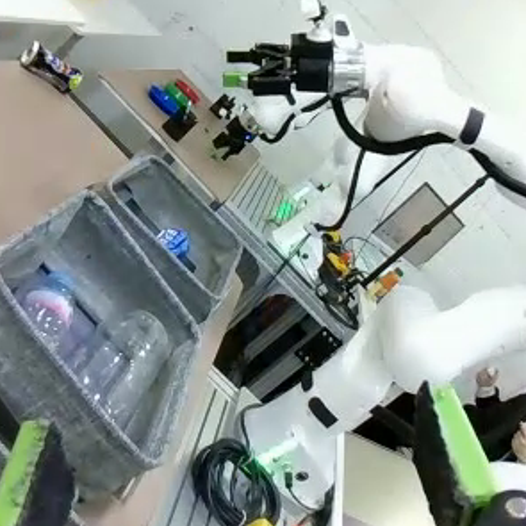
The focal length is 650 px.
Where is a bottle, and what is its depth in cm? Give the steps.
Location: (49, 302)
Edge pixels: (32, 285), (70, 323)
Size in pixels = sqrt((70 - 32)^2 + (323 - 285)^2) = 54 px
Actual size ≈ 5.9 cm
Depth = focal length * actual size / size in pixels = 650 * 5.9 / 54 = 71.0 cm
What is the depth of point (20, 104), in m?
0.997
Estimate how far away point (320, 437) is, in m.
1.025
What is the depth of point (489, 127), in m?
0.812
